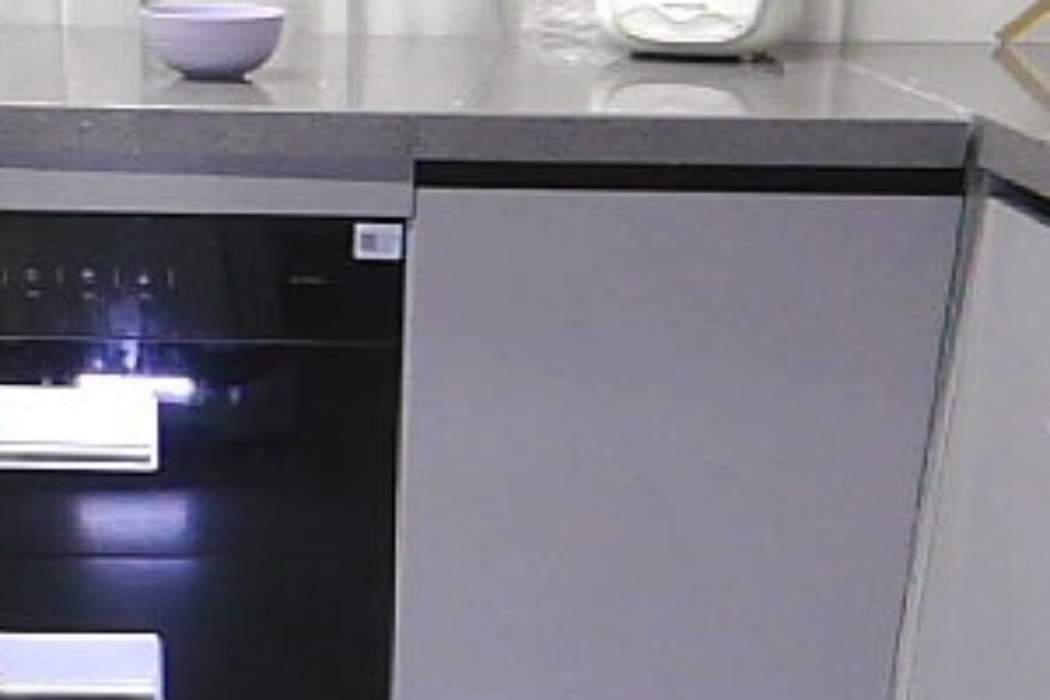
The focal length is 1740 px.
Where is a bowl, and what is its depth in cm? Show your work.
Position in the image: (211, 43)
Edge pixels: (148, 42), (274, 42)
Span in pixels = 274 - 148 = 126 px
Actual span ≈ 11.0 cm
Depth = focal length × actual span / span in pixels = 1740 × 11.0 / 126 = 151.9 cm
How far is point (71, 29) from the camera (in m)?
1.901
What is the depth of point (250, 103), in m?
1.436
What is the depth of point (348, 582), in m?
1.565
